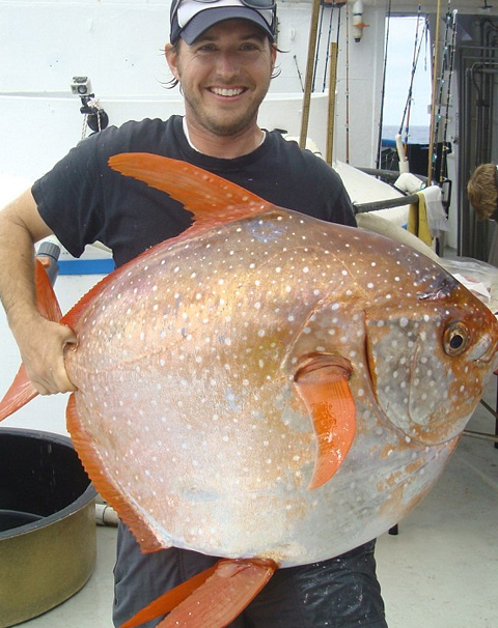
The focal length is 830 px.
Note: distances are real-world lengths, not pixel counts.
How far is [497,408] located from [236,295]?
11.9 ft

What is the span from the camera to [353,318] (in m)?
1.33

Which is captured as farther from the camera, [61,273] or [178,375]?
[61,273]

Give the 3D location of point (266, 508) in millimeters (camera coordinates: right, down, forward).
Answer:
(29, 330, 1412)

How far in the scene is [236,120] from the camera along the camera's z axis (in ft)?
5.99

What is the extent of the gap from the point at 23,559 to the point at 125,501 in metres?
1.63

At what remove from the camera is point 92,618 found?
127 inches

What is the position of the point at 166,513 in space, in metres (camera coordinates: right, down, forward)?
(-0.15, 0.37, 1.53)

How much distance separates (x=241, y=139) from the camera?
189 centimetres

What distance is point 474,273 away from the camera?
177 inches

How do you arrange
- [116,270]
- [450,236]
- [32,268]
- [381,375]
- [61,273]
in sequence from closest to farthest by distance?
[381,375] → [116,270] → [32,268] → [61,273] → [450,236]

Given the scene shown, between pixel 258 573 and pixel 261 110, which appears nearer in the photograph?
pixel 258 573

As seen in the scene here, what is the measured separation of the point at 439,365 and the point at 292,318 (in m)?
0.26

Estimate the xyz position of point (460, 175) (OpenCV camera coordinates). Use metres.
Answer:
(2.38, -1.56, 9.38)

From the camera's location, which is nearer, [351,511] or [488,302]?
[351,511]

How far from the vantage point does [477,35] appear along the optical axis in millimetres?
8983

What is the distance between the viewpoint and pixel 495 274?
15.2 ft

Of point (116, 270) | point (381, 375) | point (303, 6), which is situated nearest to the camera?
point (381, 375)

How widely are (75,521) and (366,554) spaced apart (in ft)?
5.24

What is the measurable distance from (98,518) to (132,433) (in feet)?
8.46

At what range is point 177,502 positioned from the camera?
149 centimetres

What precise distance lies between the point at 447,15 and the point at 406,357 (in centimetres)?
706

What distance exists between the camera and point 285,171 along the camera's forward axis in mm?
1914
